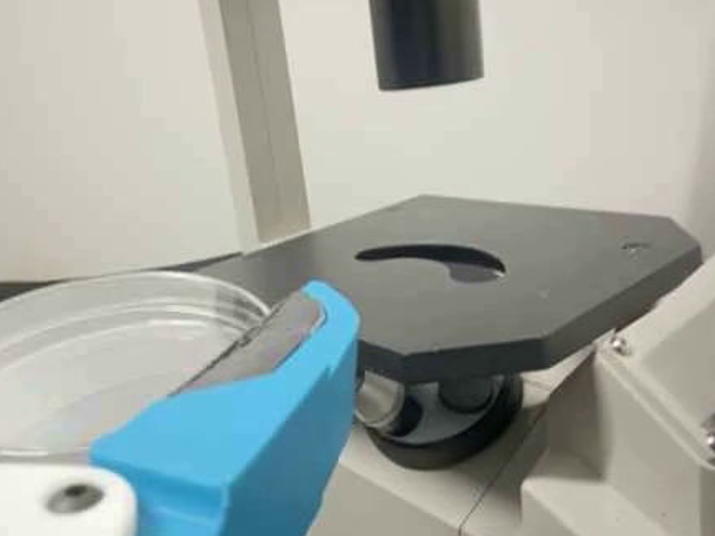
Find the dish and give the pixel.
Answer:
(75, 353)

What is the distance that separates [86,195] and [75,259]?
0.126m

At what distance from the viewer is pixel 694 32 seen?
1.595 ft

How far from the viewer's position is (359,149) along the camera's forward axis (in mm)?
808

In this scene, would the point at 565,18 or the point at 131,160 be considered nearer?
the point at 565,18

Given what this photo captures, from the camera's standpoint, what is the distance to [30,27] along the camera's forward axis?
116.5 centimetres

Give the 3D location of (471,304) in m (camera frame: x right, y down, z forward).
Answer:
(0.044, 0.014, 0.280)

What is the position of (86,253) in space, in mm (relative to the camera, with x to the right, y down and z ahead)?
(-491, -27, 1295)

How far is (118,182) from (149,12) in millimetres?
295

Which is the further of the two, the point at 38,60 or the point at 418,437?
the point at 38,60

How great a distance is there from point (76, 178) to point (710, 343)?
1193 millimetres

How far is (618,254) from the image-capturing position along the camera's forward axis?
1.031 feet

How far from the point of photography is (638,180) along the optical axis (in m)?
0.543

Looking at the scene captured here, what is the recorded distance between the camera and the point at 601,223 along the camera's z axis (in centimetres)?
36.4

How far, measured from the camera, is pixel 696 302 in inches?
9.21

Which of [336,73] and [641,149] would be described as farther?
[336,73]

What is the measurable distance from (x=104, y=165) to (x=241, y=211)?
888 millimetres

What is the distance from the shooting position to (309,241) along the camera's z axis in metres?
0.405
